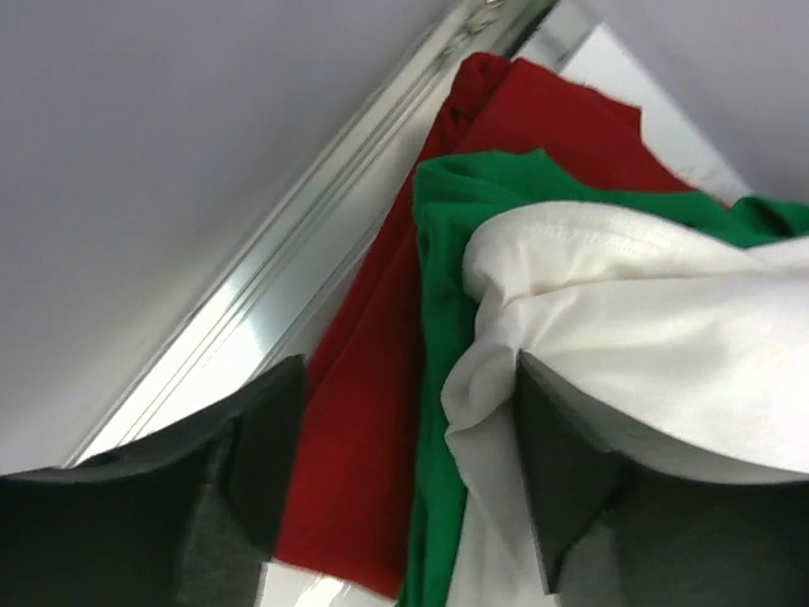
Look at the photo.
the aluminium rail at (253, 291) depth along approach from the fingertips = 4.9 centimeters.
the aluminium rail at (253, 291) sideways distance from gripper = 6.1 centimeters left.
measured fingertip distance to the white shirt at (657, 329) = 7.2 centimeters.
